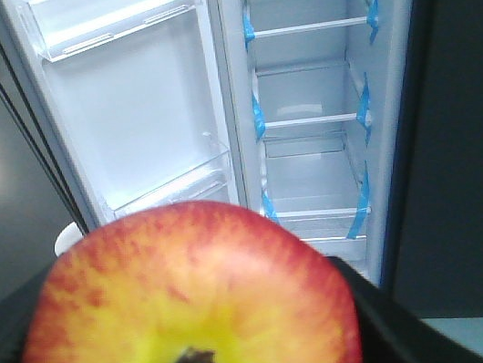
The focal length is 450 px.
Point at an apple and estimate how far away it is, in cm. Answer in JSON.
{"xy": [190, 308], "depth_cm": 7.8}
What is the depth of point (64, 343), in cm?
7.8
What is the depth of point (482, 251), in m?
1.120
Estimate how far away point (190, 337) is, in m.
0.080
